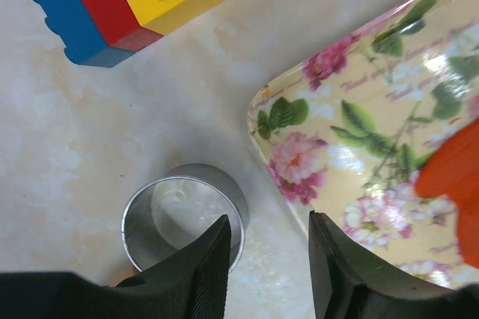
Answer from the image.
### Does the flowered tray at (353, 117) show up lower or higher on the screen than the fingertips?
higher

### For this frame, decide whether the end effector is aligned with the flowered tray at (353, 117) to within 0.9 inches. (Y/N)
N

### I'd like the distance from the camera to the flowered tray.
~7.4 inches

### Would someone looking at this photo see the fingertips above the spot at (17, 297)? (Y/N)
Y

